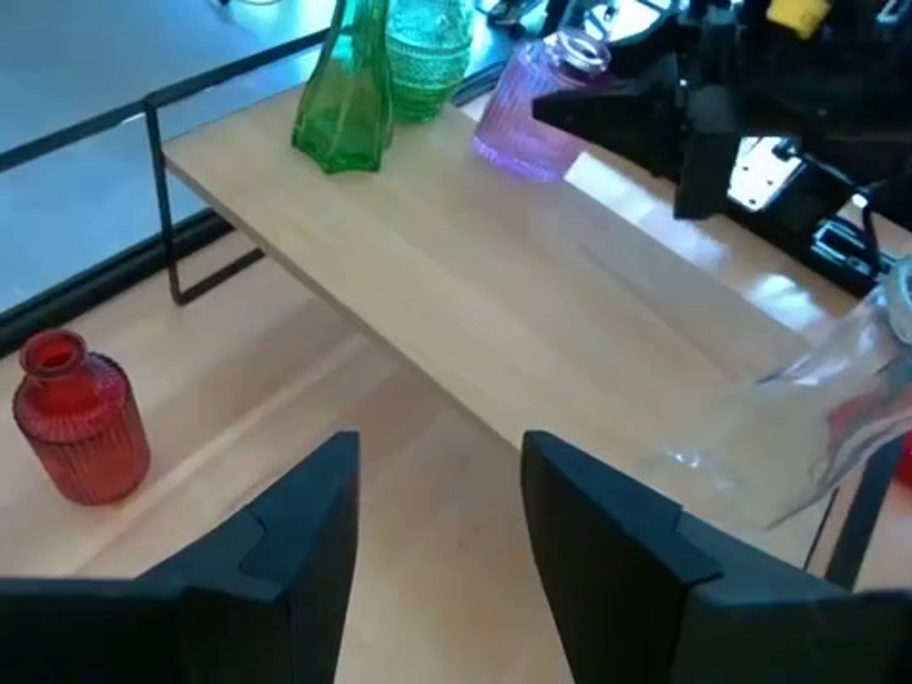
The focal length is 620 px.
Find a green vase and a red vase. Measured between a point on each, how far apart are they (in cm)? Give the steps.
Green vase: pixel (344, 114), depth ≈ 36.2 cm
Red vase: pixel (75, 399), depth ≈ 30.9 cm
Difference in the image plane ≈ 21.1 cm
Depth difference = 36.2 − 30.9 = 5.3 cm
Total distance = √(difference in the image plane² + depth difference²) = √(21.1² + 5.3²) = 21.8 cm
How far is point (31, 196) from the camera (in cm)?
163.8
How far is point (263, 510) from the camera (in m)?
0.073
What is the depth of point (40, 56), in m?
1.990
